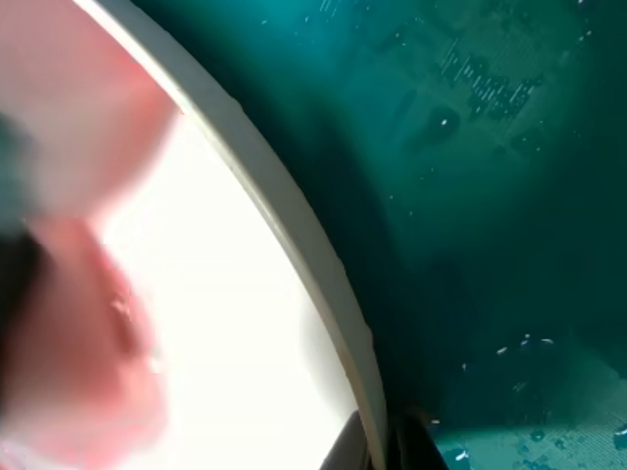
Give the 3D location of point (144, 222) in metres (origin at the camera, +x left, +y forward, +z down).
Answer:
(0.030, 0.099, -0.002)

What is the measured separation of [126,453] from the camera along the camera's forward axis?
5.32 inches

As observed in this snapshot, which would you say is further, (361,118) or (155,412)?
(155,412)

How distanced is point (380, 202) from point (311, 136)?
15 millimetres

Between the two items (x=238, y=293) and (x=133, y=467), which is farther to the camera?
(x=133, y=467)

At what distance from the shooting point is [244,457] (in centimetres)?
11.7

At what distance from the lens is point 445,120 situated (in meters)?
0.07

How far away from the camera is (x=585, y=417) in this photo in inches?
3.17

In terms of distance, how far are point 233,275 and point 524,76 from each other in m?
0.06

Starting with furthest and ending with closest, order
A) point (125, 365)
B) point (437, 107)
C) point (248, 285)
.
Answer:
point (125, 365) > point (248, 285) > point (437, 107)

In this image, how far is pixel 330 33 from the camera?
75mm

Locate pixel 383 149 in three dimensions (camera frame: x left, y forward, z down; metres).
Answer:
(-0.011, 0.078, -0.013)

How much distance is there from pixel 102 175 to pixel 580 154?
0.08 m

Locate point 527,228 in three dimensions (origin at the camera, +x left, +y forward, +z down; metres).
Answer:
(-0.031, 0.073, -0.001)

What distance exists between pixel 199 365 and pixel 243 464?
26 mm

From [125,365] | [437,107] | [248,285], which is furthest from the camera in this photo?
[125,365]

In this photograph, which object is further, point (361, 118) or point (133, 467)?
point (133, 467)

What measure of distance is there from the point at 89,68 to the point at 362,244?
0.169 feet

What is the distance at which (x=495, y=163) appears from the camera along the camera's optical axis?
0.07 metres

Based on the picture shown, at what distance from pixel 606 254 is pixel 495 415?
36 mm

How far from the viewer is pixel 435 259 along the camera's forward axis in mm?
81

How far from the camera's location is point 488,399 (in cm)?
8.7

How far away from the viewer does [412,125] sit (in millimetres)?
75
